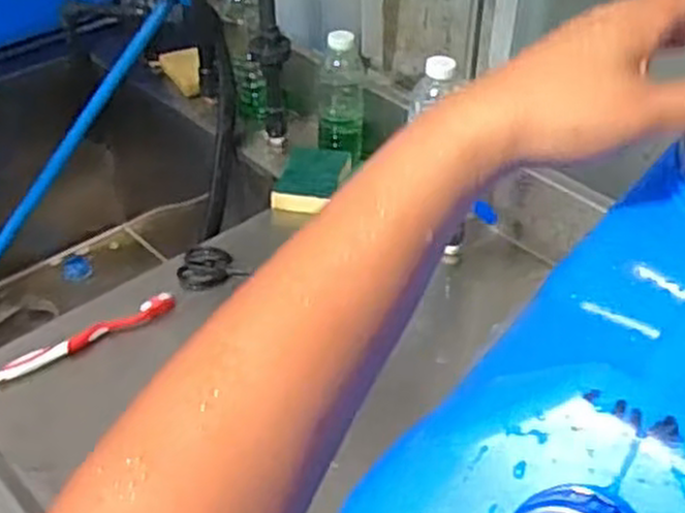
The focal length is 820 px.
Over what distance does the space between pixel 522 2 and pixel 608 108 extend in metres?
0.659

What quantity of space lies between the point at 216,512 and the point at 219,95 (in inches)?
38.20

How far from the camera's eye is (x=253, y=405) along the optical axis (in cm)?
27.6

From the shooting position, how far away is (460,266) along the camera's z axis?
3.196ft

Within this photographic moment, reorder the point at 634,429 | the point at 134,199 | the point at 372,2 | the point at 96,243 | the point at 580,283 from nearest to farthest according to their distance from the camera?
the point at 634,429 → the point at 580,283 → the point at 372,2 → the point at 96,243 → the point at 134,199

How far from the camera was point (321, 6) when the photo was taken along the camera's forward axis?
1.116 m

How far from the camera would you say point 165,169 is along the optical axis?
168.0 centimetres

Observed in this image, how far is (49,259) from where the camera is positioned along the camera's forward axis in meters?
1.449

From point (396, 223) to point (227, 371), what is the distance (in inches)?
3.10

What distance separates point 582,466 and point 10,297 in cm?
133.3

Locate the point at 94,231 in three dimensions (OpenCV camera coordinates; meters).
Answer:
(-0.453, -0.046, 1.535)

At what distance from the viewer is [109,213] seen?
1.545m

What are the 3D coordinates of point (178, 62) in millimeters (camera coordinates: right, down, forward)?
(-237, -281, 1204)

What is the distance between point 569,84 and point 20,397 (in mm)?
659

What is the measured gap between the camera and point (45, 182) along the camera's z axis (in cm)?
128.6

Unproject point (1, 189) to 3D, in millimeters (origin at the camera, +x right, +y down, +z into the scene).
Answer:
(-537, -106, 1329)

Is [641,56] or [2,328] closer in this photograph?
[641,56]

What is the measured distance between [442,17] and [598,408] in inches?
36.13

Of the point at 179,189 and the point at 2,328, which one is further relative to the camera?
the point at 179,189

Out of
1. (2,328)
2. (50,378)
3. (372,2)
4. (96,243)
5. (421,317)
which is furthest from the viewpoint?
(96,243)

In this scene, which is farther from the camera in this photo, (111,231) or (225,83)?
(111,231)

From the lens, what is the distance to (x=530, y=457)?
0.236m

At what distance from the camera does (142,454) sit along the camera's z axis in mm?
277
